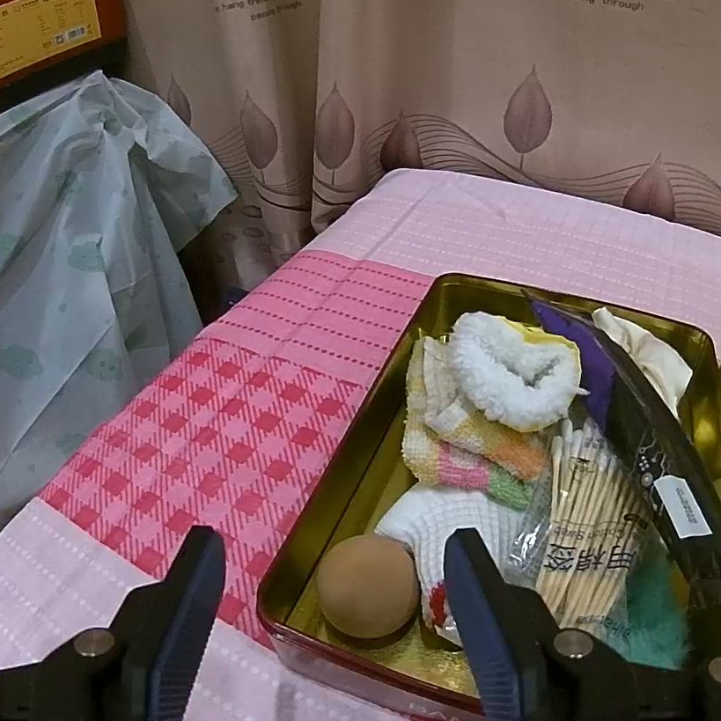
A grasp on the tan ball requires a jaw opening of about 0.037 meters.
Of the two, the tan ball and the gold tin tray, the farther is the tan ball.
